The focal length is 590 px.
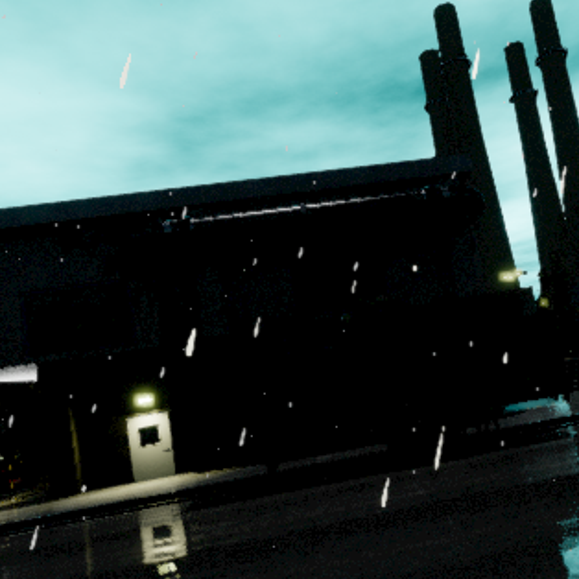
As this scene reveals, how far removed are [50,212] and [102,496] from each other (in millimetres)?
10411

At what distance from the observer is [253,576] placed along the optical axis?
8863mm

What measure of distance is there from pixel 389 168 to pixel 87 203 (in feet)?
37.6

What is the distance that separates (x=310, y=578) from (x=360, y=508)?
4.02 metres

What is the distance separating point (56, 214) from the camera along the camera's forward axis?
23666 millimetres

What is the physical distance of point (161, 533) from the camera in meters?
13.6

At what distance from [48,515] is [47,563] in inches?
226

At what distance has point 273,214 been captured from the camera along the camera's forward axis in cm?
2270

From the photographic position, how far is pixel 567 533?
24.7 feet

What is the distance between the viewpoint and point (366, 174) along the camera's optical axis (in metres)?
23.4

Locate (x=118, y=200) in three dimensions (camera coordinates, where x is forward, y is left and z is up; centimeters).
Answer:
(2366, 605, 326)

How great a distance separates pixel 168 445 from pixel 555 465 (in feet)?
50.1

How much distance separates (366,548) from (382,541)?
0.36 m

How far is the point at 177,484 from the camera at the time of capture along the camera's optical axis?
2011 centimetres

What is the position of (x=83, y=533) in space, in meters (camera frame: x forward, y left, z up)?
(15.68, 4.95, -6.16)

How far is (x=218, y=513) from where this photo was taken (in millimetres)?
14681

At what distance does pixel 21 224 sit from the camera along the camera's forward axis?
23.7m

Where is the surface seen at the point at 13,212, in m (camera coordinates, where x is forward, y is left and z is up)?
(23.74, 9.66, 2.70)
